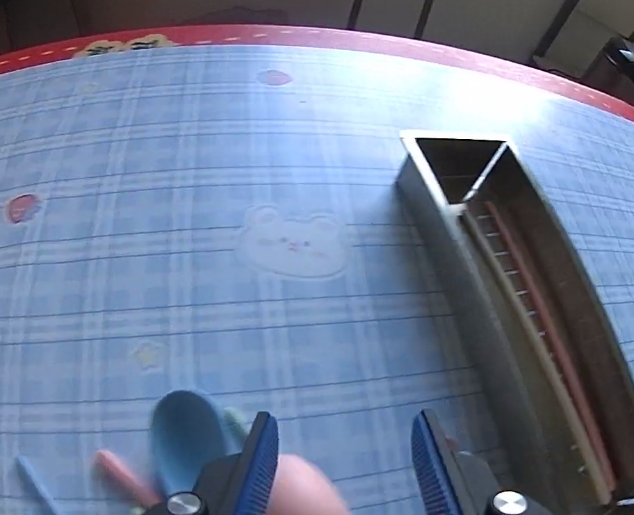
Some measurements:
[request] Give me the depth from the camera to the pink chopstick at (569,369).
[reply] I'd estimate 24.3 centimeters.
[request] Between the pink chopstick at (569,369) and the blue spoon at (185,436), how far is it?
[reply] approx 23.9 centimeters
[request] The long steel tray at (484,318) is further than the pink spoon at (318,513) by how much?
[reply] Roughly 5.3 centimeters farther from the camera.
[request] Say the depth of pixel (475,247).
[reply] 28.6 centimeters or so.
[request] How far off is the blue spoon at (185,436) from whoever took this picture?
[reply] It's 17.7 centimeters away.
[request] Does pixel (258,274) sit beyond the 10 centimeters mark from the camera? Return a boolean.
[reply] true
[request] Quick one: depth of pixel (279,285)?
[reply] Close to 24.4 centimeters.
